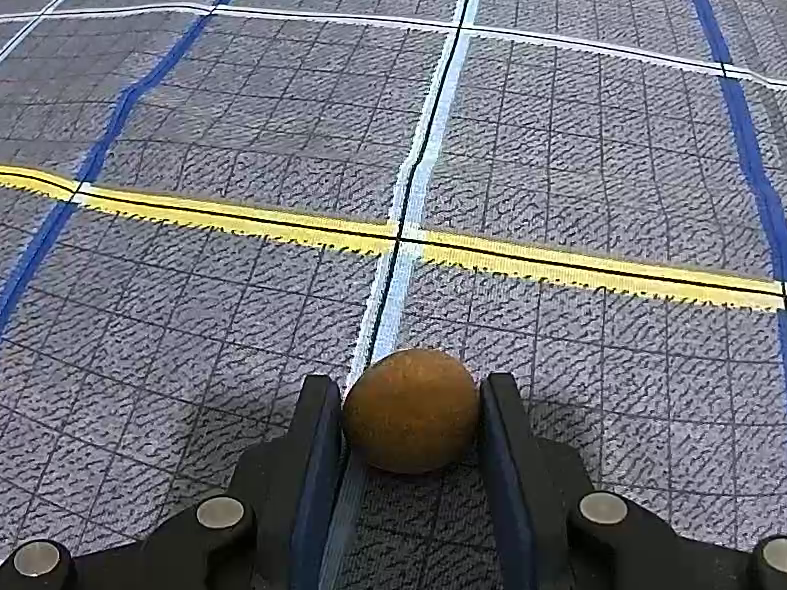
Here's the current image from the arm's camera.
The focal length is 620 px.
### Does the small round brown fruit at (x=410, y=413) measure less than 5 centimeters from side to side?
yes

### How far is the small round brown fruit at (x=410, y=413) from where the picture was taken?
0.105 meters

